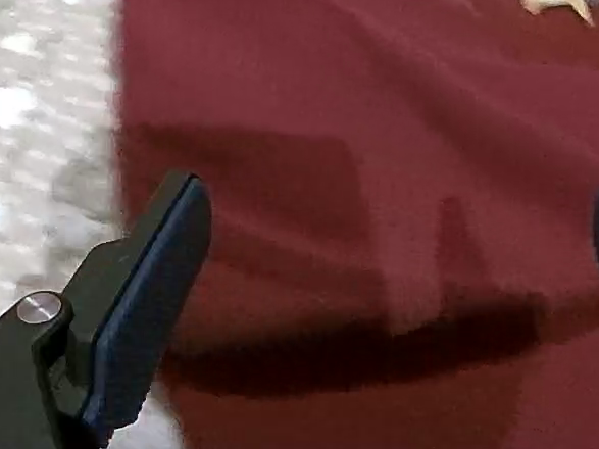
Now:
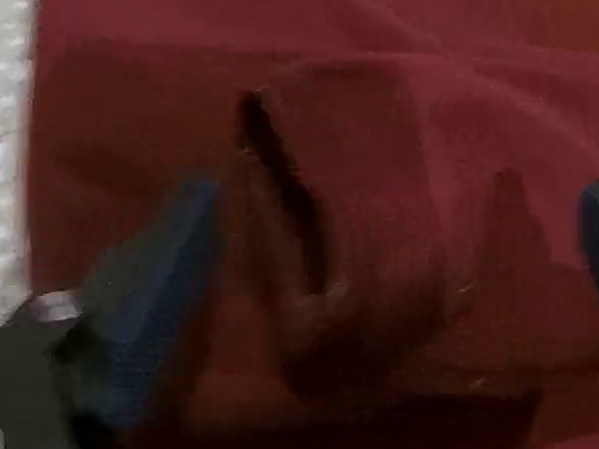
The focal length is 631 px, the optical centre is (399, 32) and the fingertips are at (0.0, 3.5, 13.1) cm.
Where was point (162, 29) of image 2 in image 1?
[226, 46]
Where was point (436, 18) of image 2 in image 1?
[438, 46]
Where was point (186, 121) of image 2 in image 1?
[245, 126]
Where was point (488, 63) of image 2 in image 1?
[482, 83]
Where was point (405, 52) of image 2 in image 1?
[416, 73]
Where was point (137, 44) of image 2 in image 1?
[208, 57]
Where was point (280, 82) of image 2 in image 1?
[316, 95]
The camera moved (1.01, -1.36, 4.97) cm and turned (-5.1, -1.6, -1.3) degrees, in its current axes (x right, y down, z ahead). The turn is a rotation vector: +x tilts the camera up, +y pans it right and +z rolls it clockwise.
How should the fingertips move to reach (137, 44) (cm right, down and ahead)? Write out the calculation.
Match in image 1: (208, 57)
Lens distortion: too large to triangulate
Depth by eye ~ 14.6 cm
Right of the camera ~ -6.5 cm
Down from the camera ~ 0.3 cm
From the fingertips = (right, down, depth) - fingertips = (-6.5, 0.3, 14.6) - (0.0, 3.5, 13.1) = (-6.5, -3.2, 1.5) cm
Would closing now pinch that exact spot? no
